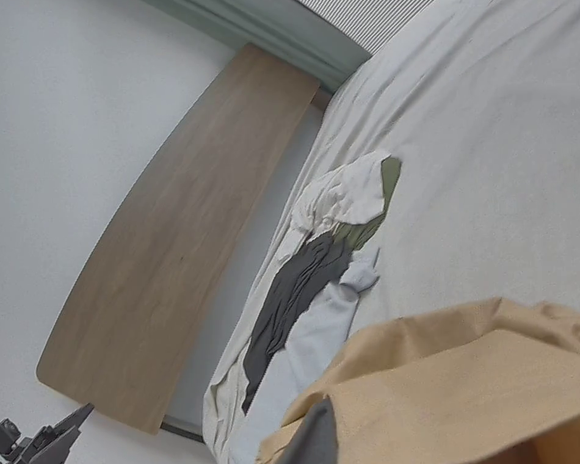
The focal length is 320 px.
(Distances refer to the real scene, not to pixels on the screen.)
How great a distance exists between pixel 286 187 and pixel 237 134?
0.907ft

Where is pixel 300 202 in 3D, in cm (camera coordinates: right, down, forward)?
(2.1, -6.5, 69.1)

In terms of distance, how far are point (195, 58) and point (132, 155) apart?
557 millimetres

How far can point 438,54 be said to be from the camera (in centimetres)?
56.8

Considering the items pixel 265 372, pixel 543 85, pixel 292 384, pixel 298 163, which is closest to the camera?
pixel 543 85

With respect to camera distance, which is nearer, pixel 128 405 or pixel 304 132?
pixel 128 405

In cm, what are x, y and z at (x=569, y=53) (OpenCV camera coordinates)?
(31.0, -20.9, 24.3)

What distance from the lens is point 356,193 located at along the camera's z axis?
0.548m

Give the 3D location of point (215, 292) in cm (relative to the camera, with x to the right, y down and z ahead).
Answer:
(-23.6, 18.6, 98.2)

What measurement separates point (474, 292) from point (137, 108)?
4.160 feet

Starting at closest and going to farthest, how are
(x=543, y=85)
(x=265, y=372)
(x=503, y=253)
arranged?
(x=503, y=253) < (x=543, y=85) < (x=265, y=372)

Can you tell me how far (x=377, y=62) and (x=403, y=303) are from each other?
0.995 meters

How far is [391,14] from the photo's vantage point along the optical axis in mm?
1060

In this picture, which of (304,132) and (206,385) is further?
(304,132)

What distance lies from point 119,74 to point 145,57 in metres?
0.144

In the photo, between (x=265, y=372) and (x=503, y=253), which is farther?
(x=265, y=372)

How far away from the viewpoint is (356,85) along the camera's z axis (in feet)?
3.577

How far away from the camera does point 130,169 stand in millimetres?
1058

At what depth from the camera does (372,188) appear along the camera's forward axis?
520mm

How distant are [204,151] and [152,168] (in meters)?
0.193

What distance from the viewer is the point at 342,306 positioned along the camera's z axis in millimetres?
443

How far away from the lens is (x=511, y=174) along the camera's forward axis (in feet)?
0.896

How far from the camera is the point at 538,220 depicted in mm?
223
